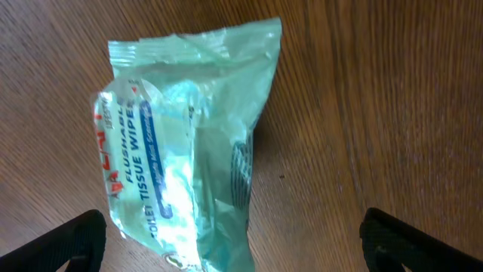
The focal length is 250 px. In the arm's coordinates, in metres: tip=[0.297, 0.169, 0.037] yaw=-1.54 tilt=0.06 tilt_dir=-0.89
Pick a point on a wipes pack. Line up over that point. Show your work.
Wipes pack: at (178, 106)
Going straight down, the gripper lands at: (238, 201)
Error right in the picture ≈ -0.020 m
Error up in the picture ≈ 0.047 m
Picture right, in the arm's axes = (cos(yaw), sin(yaw)) = (cos(-1.54), sin(-1.54)) = (0.031, -1.000)
Picture up, in the arm's axes = (-sin(yaw), cos(yaw)) = (1.000, 0.031)
Move = error right · picture right + error up · picture up = -0.020 · (0.031, -1.000) + 0.047 · (1.000, 0.031) = (0.046, 0.021) m
Goal = tip + move = (0.297, 0.169) + (0.046, 0.021) = (0.343, 0.190) m
Length of the move = √(0.046² + 0.021²) = 0.051 m
Lined up to begin with (within 0.02 m)? 0.051 ≥ 0.02, so no
